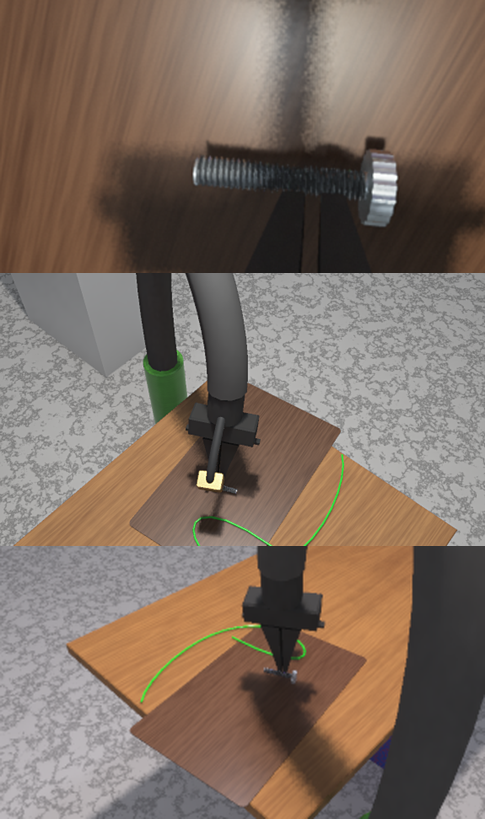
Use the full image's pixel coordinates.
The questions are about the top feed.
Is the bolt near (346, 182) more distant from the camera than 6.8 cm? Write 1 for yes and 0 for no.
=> 1
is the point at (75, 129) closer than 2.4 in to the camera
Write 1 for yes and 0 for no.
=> 0
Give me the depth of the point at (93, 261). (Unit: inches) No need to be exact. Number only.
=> 6
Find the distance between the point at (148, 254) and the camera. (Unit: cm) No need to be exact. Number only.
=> 15
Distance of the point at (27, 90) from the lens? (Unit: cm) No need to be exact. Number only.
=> 14
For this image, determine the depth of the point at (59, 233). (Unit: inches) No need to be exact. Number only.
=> 6
